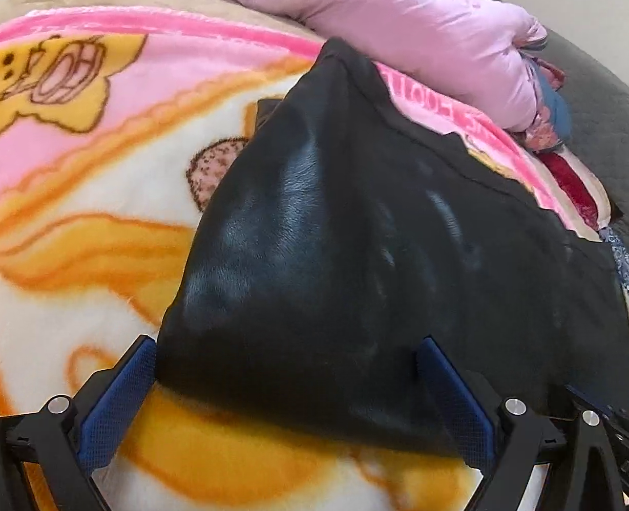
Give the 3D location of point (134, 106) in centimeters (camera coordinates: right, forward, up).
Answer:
(-13.1, 18.7, 11.1)

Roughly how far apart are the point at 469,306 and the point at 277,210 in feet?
0.35

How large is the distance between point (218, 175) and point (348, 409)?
0.15m

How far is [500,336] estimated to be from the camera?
147 mm

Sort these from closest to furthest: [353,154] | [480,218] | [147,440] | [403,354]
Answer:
[147,440] < [403,354] < [353,154] < [480,218]

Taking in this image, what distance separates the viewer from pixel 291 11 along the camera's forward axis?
0.60 m

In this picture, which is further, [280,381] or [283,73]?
[283,73]

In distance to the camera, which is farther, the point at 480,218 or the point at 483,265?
the point at 480,218

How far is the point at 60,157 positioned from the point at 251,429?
181 millimetres

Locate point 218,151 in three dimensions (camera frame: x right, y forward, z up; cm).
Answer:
(-6.2, 19.1, 6.8)

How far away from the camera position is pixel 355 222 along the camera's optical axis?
13.4cm

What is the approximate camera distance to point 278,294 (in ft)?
0.34

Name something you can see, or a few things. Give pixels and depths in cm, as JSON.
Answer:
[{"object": "bunched pink duvet", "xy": [364, 14], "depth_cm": 53.3}, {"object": "pink cartoon blanket", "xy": [32, 214], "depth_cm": 11.0}, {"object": "black leather-like garment", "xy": [364, 260], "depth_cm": 12.8}]

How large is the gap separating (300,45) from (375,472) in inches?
18.99

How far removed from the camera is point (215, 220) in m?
0.11

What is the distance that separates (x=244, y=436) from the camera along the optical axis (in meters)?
0.10

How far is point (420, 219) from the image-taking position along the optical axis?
0.16 metres

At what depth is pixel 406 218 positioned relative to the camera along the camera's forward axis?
15.5cm
